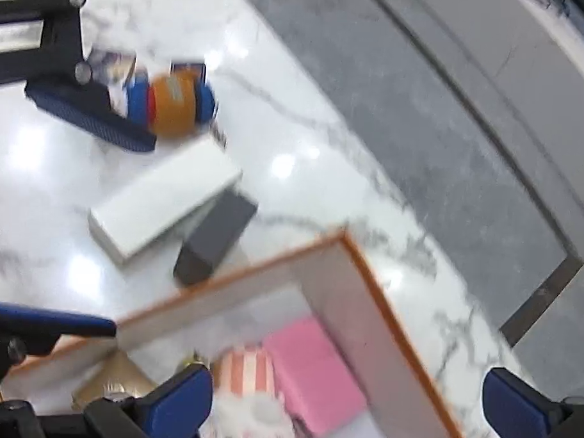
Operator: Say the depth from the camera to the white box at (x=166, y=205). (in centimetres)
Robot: 42.5 centimetres.
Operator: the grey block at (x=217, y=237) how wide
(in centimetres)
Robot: 3.6 centimetres.
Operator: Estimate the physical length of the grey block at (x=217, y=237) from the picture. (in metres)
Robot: 0.098 metres.
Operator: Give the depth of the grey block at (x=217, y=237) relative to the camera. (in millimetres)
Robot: 388 millimetres.
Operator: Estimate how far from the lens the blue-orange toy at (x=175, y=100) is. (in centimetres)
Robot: 44.4 centimetres.
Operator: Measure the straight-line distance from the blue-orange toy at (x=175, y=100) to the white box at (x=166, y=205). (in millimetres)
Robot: 112 millimetres.
